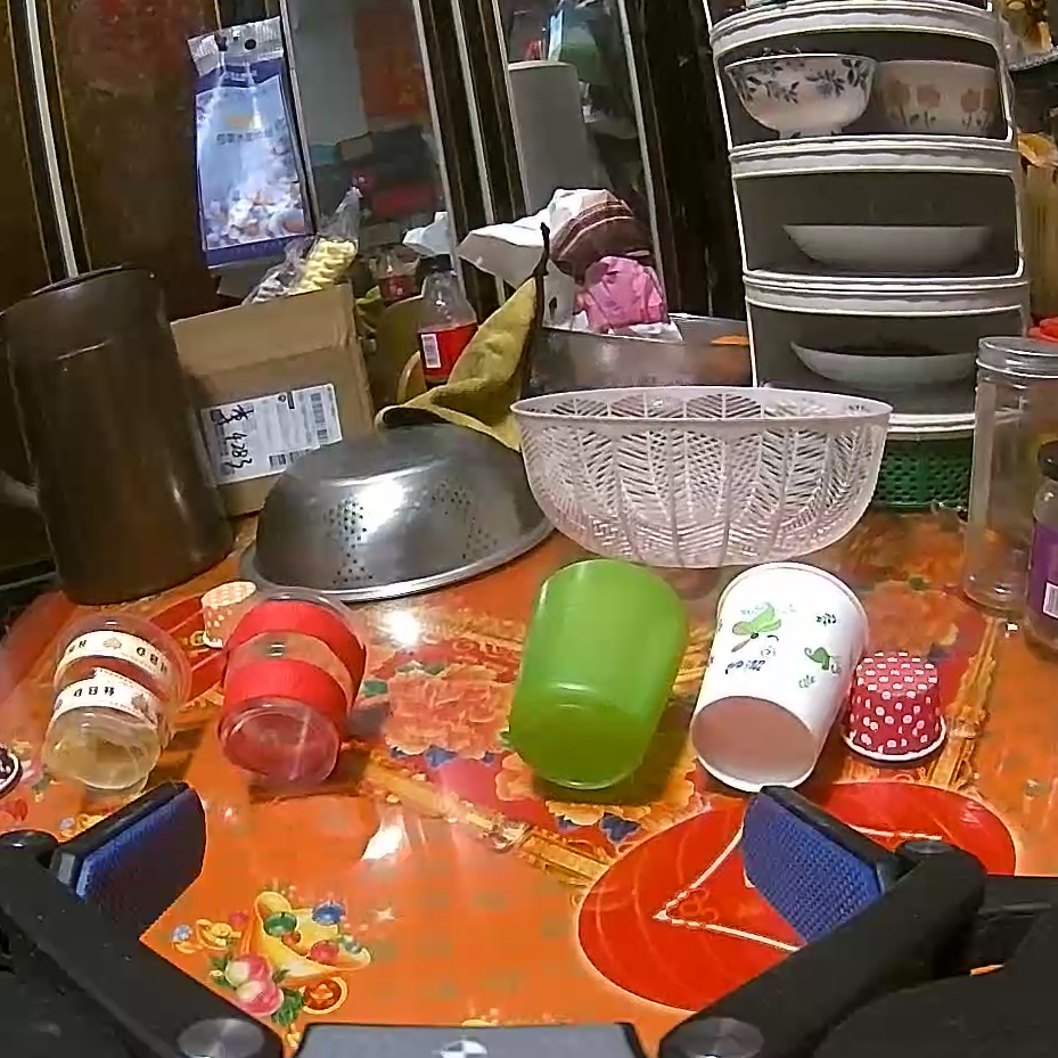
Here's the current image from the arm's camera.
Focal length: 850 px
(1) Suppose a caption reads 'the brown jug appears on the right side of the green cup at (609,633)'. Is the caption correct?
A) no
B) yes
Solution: A)
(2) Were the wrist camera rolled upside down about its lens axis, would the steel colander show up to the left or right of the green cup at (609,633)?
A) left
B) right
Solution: B)
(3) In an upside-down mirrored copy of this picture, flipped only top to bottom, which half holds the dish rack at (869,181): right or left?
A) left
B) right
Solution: B)
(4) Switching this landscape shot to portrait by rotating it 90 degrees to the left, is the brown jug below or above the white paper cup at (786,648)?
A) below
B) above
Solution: A)
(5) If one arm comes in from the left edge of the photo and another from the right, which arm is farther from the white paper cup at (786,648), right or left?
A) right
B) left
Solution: B)
